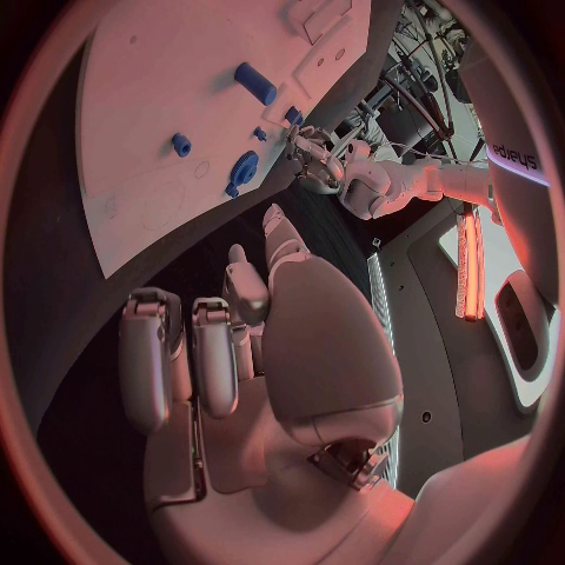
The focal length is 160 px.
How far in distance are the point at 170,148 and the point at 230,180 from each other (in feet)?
0.567

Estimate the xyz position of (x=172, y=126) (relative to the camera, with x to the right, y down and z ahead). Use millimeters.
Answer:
(-87, -101, 89)

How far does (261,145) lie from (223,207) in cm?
14.9

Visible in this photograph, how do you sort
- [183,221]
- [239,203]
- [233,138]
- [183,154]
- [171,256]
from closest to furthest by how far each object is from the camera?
[183,154]
[233,138]
[183,221]
[171,256]
[239,203]

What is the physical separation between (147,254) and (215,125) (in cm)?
19.4

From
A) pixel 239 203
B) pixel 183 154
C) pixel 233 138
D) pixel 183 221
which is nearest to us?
pixel 183 154

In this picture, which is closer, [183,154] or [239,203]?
[183,154]

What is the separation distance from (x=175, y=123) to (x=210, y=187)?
0.472 ft

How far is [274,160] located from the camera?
1.201 feet

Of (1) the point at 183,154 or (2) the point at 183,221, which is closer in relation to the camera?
(1) the point at 183,154

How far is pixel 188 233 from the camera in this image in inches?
11.41

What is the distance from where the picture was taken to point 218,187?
251mm

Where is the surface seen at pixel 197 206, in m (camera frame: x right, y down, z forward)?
(-0.138, -0.100, 0.238)

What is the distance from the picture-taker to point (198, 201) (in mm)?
229

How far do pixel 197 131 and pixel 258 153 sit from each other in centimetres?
18.0

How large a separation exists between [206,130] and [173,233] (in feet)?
0.554

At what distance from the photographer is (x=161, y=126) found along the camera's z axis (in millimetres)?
80

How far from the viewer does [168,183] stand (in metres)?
0.141

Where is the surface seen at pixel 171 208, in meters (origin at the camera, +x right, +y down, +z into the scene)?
(-0.146, -0.078, 0.179)

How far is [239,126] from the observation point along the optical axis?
167mm

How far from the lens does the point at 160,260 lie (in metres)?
0.255

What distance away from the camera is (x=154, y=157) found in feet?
0.317
